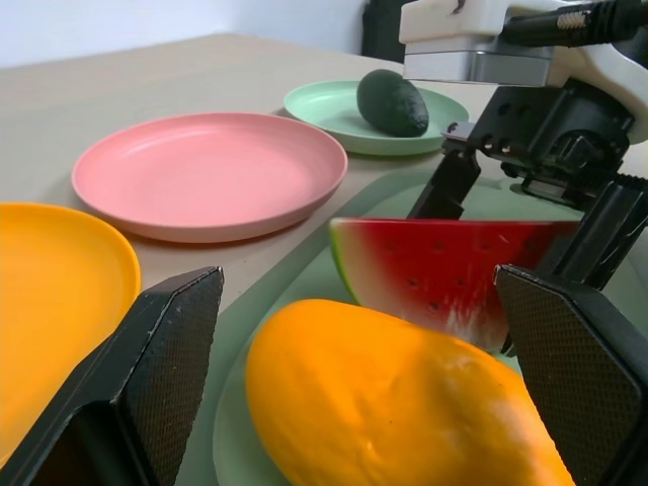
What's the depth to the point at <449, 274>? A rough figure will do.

166 mm

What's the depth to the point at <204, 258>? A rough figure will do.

235 mm

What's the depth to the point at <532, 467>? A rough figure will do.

91 mm

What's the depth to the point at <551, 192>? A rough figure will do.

175 mm

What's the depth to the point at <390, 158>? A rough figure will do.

361 mm

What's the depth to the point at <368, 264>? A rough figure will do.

165 mm

